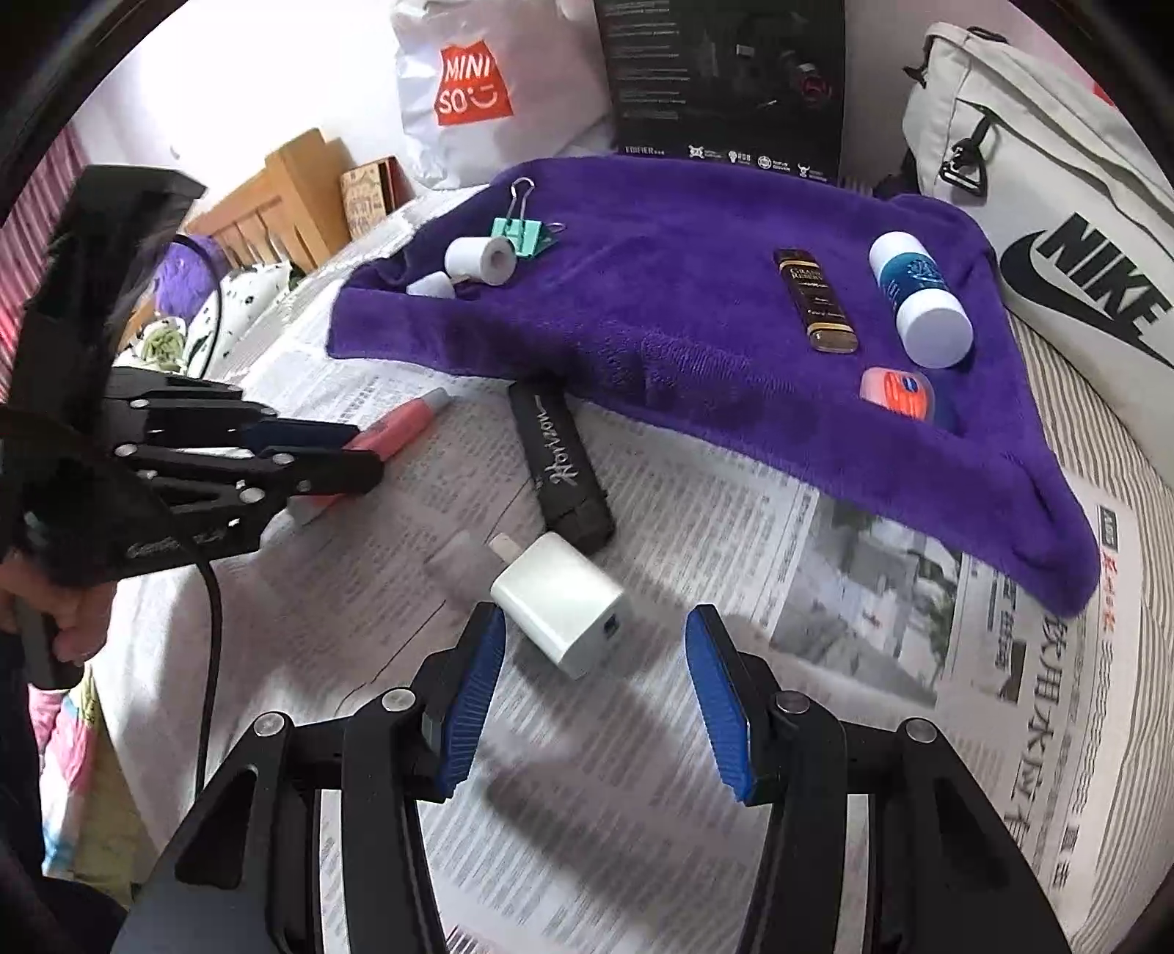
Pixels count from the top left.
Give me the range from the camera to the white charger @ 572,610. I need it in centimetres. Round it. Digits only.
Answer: 11
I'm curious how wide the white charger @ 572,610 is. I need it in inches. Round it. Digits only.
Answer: 1
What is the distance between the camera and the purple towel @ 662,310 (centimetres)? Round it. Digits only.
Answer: 20
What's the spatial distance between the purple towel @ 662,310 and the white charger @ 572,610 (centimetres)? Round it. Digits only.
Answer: 15
